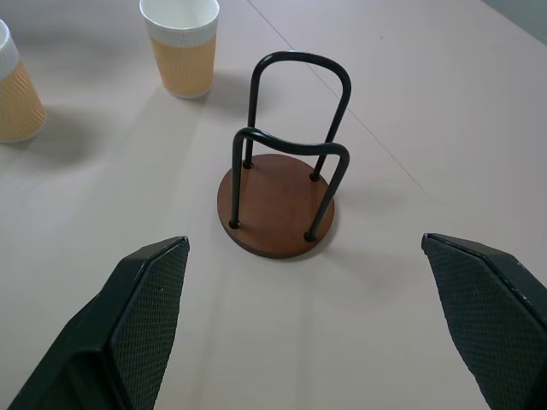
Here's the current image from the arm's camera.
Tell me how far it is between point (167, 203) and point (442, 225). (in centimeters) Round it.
25
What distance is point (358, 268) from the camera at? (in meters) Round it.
0.27
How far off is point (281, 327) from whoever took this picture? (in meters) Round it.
0.24
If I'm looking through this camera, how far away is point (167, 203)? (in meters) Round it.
0.28
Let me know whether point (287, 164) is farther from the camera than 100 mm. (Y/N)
Y
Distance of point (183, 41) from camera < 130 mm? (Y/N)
N
